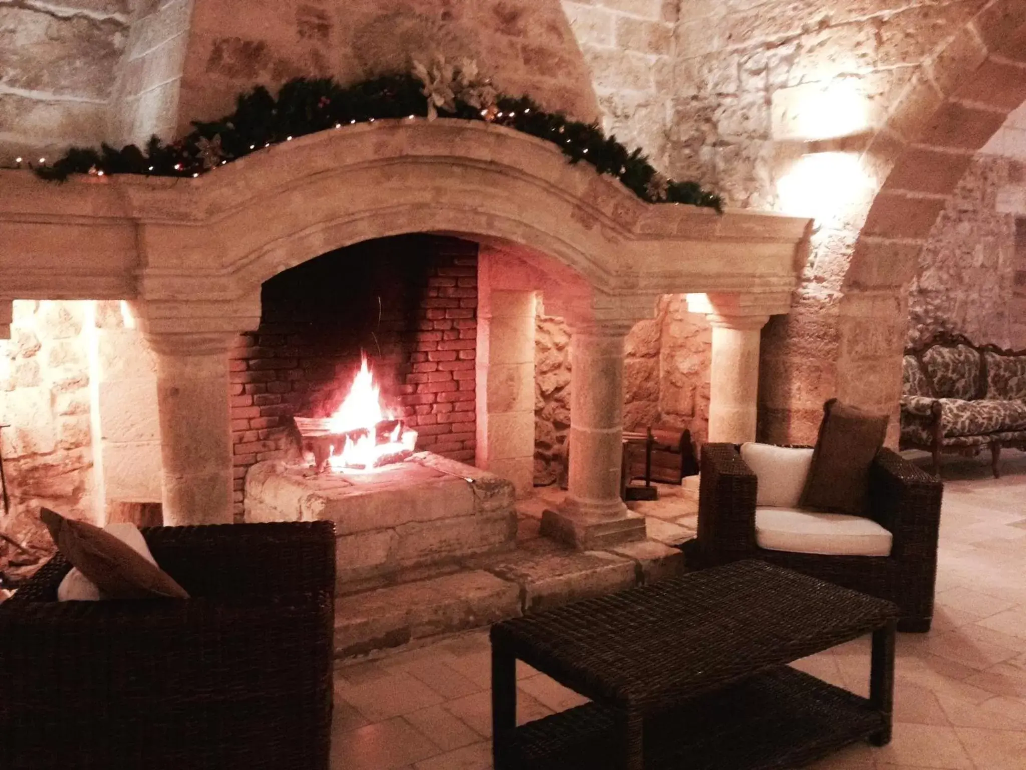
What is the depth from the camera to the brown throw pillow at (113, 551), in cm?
235.2
